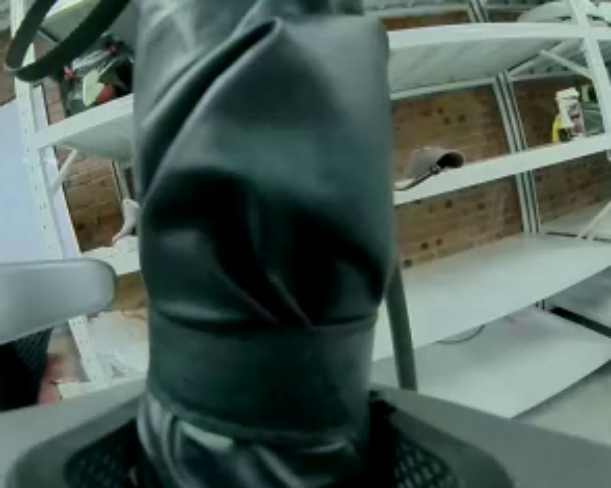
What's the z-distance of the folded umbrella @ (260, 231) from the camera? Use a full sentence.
The distance from the camera to the folded umbrella @ (260, 231) comes out to 6.5 cm.
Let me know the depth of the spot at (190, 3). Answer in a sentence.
The spot at (190, 3) appears at a camera distance of 5.8 cm.
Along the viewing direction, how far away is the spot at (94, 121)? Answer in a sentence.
The range from the camera to the spot at (94, 121) is 70.6 cm.
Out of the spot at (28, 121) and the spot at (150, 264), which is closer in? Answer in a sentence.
In the depth comparison of the spot at (28, 121) and the spot at (150, 264), the closer one is the spot at (150, 264).
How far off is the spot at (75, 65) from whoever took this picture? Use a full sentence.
The distance from the camera to the spot at (75, 65) comes out to 70.8 cm.
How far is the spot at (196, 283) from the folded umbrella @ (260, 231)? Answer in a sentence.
The actual distance between the spot at (196, 283) and the folded umbrella @ (260, 231) is close to 1.9 cm.
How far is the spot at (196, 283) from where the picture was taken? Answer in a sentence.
The picture puts the spot at (196, 283) at a depth of 6.8 cm.
